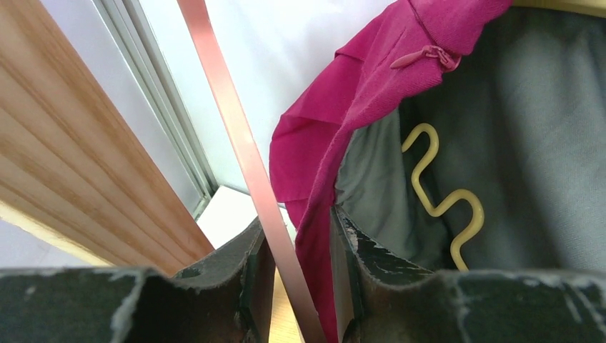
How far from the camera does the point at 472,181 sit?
0.498ft

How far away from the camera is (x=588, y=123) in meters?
0.10

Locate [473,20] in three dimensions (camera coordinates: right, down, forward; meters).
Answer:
(0.058, -0.053, 0.107)

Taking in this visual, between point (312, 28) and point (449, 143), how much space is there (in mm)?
183

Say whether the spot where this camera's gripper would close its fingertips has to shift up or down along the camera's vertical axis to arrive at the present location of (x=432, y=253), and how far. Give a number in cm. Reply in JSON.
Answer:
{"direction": "down", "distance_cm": 3.0}

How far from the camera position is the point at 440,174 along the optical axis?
0.17 metres

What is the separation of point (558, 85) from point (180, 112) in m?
0.44

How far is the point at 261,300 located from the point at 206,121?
0.43 meters

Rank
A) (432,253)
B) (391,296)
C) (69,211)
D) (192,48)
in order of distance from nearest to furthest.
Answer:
(391,296), (69,211), (432,253), (192,48)

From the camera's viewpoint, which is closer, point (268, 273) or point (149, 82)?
point (268, 273)

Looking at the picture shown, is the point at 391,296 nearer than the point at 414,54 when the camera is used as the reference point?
Yes

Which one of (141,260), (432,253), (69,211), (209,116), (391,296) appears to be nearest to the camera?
(391,296)

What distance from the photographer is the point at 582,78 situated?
9.9 centimetres

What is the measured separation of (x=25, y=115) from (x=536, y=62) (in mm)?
162

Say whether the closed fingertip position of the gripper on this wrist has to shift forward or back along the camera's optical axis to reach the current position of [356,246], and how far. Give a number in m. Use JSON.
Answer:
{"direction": "back", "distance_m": 0.055}

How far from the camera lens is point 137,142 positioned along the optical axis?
12.7 cm

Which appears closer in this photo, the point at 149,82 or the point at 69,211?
the point at 69,211

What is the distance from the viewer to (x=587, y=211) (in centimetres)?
10.0

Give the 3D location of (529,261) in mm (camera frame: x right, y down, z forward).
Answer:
(91, 37, 126)

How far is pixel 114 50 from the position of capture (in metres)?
0.35

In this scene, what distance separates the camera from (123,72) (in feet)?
1.21

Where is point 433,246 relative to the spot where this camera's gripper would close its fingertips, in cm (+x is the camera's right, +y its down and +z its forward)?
(7.7, 2.5, 3.5)

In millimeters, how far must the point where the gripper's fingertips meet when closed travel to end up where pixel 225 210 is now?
463

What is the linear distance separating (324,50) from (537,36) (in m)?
0.21

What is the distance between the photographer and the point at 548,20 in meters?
0.11

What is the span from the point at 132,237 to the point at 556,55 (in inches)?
6.92

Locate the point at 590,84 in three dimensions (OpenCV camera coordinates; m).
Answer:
(0.090, -0.028, 0.097)
